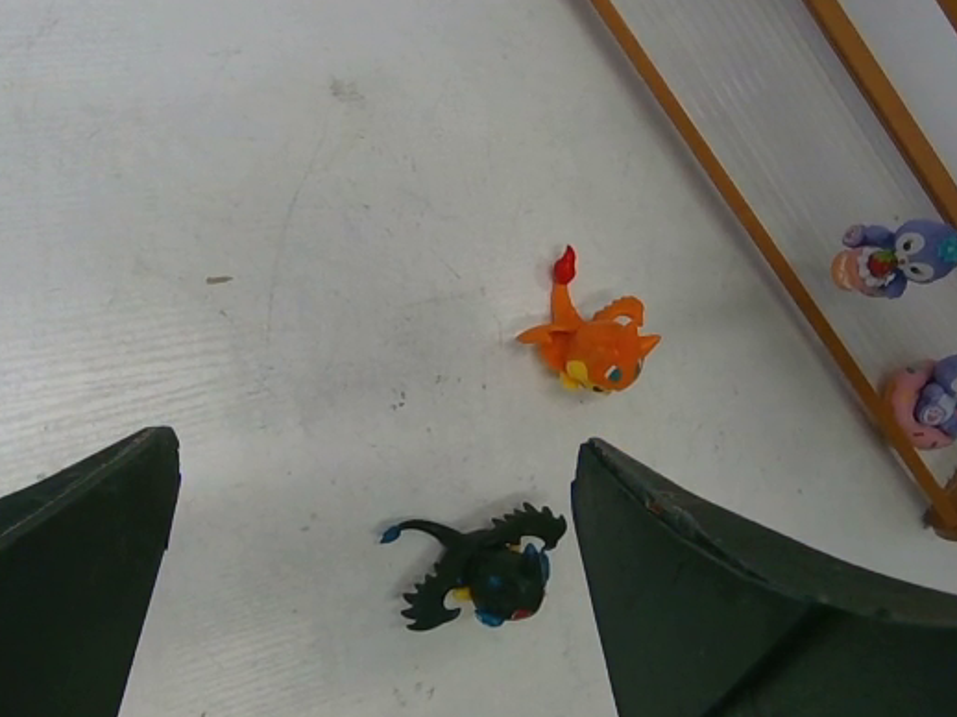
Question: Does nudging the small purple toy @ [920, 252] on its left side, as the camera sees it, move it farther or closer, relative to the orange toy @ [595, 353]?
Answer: farther

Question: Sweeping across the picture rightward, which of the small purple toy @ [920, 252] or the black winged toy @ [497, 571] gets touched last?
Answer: the small purple toy

